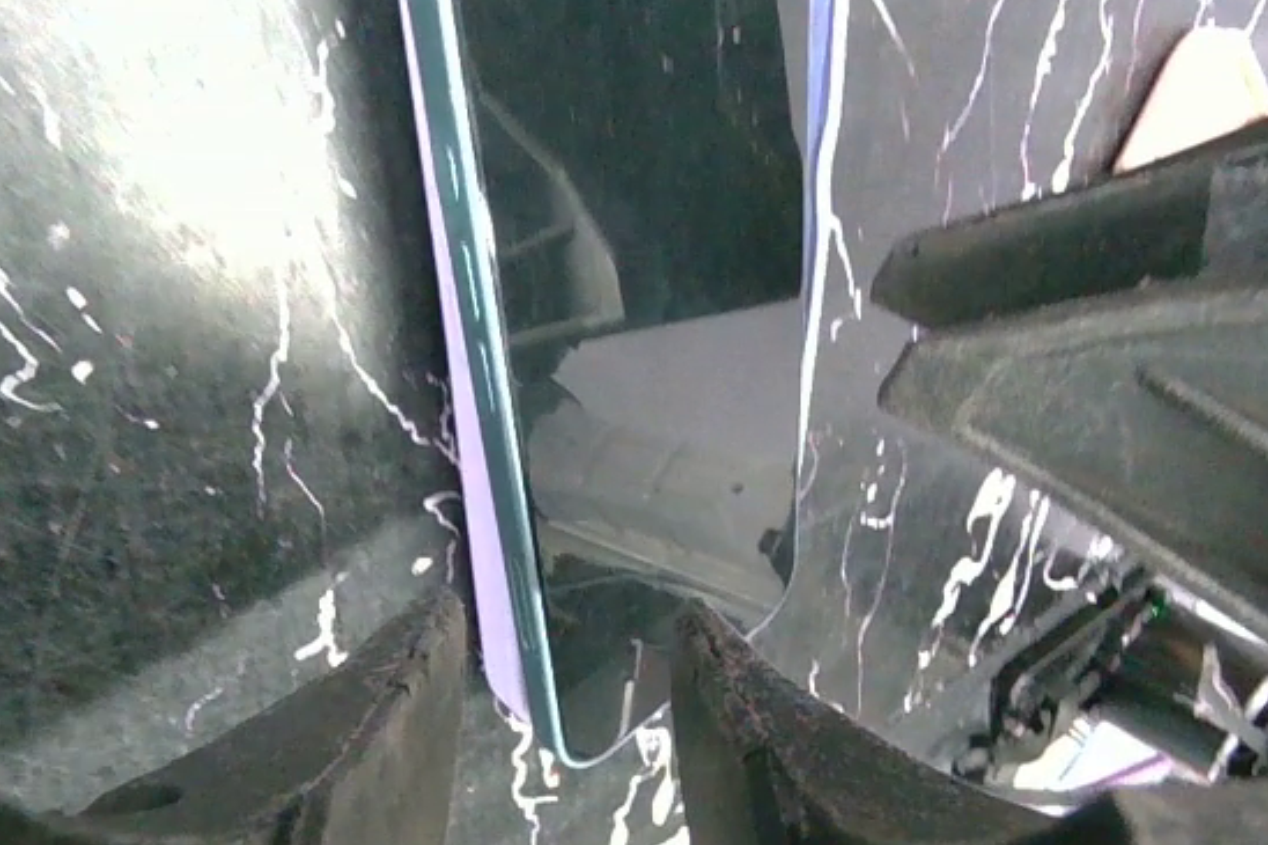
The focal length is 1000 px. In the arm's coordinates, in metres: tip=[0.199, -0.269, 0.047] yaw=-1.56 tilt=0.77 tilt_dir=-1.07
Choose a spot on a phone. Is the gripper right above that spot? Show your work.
Phone: pixel (593, 38)
Where the gripper would land: (439, 525)
Offset right in the image ≈ 0.026 m
Offset up in the image ≈ 0.076 m
Image right, in the arm's axes = (cos(yaw), sin(yaw)) = (cos(-1.56), sin(-1.56)) = (0.011, -1.000)
Image up, in the arm's axes = (-sin(yaw), cos(yaw)) = (1.000, 0.011)
Move = offset right × image right + offset up × image up = 0.026 × (0.011, -1.000) + 0.076 × (1.000, 0.011) = (0.076, -0.025) m
New position = tip + move = (0.199, -0.269) + (0.076, -0.025) = (0.275, -0.294) m
Distance to move = √(0.076² + (-0.025)²) = 0.080 m
Lined up (within 0.02 m)? 0.080 ≥ 0.02, so no
